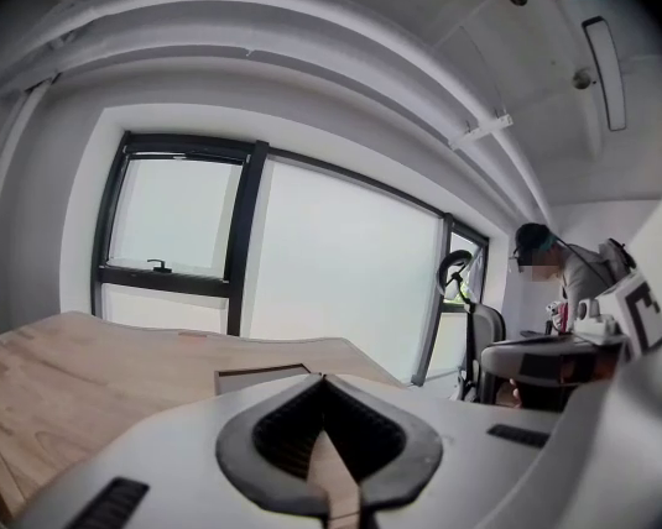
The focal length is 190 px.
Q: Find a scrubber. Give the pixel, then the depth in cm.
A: I can't tell, because I don't see any scrubber.
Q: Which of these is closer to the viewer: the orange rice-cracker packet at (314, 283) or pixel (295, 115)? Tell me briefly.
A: No orange rice-cracker packet in view, so I can't say.
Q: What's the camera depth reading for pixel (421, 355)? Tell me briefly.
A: Estimated at 163.8 centimeters.
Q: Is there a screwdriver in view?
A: No.
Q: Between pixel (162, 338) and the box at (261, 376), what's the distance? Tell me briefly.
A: Roughly 52.8 centimeters in a straight line.
